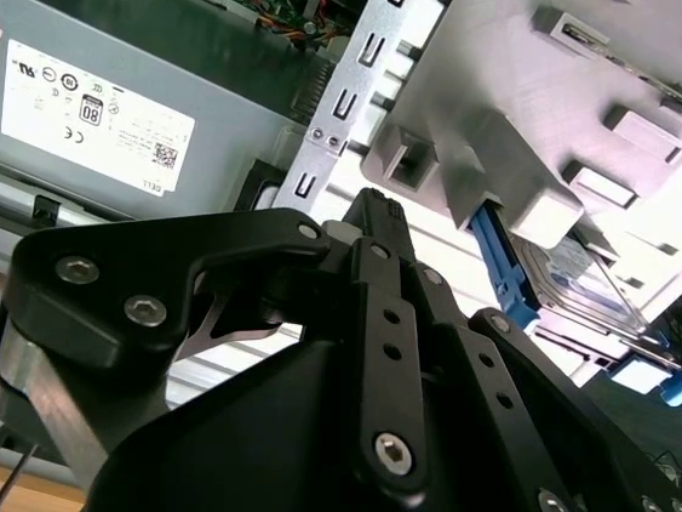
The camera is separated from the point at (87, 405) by 69 mm.
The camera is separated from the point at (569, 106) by 340 mm.
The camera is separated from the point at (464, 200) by 361 mm.
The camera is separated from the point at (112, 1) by 219 mm.
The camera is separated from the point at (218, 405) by 68 mm.
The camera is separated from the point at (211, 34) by 252 mm.
